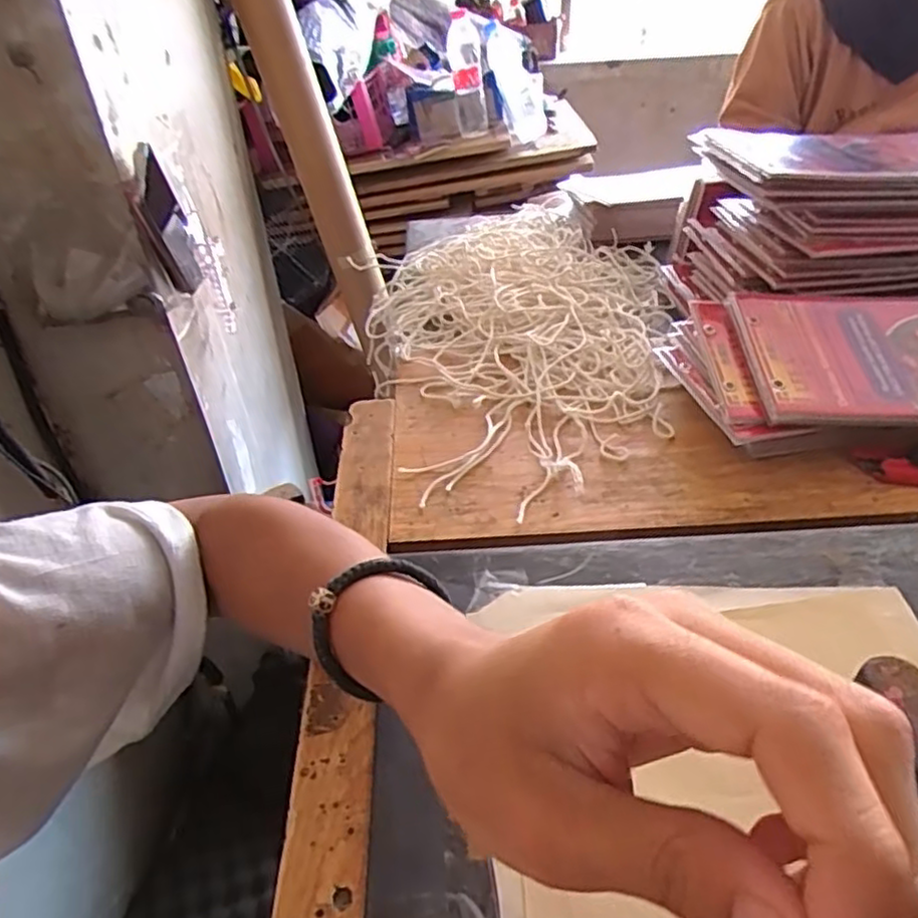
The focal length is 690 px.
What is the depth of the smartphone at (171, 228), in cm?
77.0
